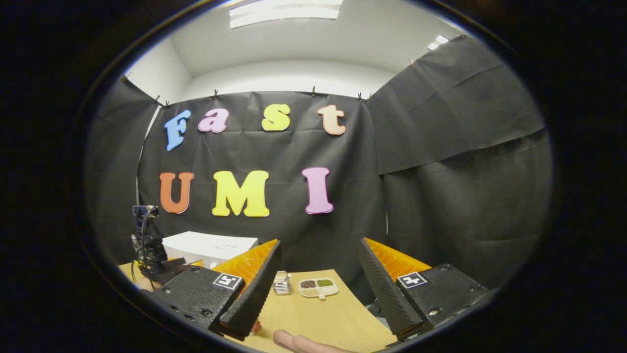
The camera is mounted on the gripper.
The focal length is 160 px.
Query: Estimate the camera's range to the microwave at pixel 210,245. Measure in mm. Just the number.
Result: 497
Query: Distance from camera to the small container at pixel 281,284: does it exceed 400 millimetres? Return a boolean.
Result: True
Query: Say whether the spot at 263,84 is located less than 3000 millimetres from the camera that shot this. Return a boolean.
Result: True
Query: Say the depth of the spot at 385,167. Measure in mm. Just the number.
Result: 922
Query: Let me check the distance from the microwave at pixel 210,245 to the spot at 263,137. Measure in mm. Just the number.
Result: 782
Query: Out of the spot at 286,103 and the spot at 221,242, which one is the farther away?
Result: spot at 286,103
